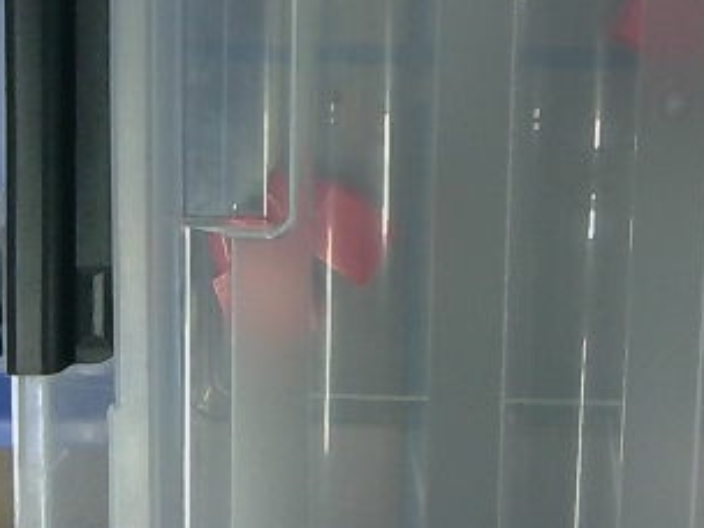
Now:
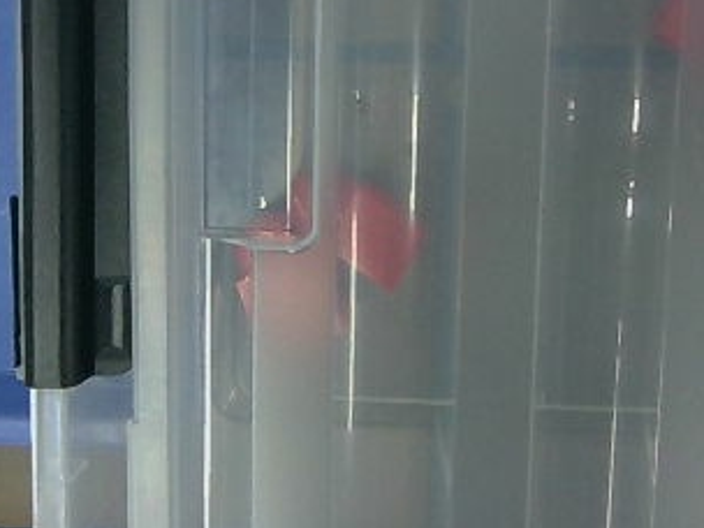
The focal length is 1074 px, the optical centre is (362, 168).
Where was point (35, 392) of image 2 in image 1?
[17, 379]
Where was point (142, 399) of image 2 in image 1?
[124, 384]
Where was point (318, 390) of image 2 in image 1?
[293, 379]
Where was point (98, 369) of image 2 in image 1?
[79, 357]
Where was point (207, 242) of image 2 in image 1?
[186, 230]
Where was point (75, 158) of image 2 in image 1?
[55, 154]
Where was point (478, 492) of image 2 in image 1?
[448, 478]
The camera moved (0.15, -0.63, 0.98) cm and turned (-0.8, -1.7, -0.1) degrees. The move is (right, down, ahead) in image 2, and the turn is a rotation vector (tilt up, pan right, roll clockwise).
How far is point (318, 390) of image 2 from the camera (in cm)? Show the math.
Same point in image 1: (293, 379)
Lens distortion: small
Without the rotation = (293, 379) rotated by (0.8, 1.7, 0.1) degrees = (325, 363)
Shift in y = 363 - 390 = -27 px
Pixels from centre = 363 - 168 = 195 px
Depth = (focal length * move down - pixels from centre * move ahead) / shift = (1074 * (-0.63) - 195 * 0.98) / (-27) = (-676.62 - 191.1) / (-27) = -867.72 / (-27) = 32.1 cm
